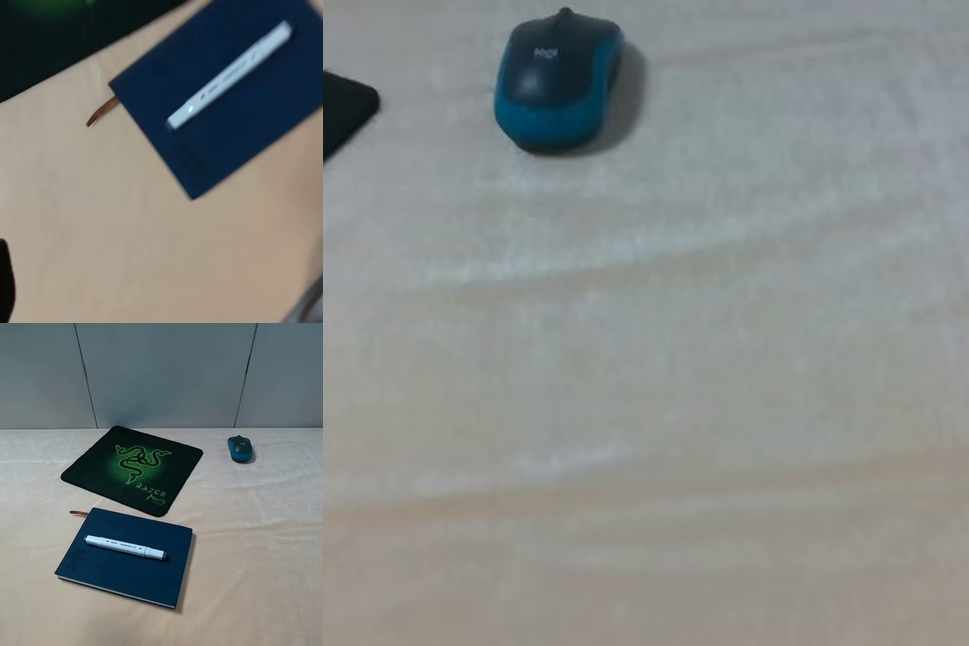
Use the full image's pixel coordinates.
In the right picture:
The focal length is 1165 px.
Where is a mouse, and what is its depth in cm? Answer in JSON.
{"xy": [558, 78], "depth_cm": 54.7}
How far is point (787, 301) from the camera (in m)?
0.49
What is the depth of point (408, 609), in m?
0.41
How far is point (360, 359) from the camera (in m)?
0.48
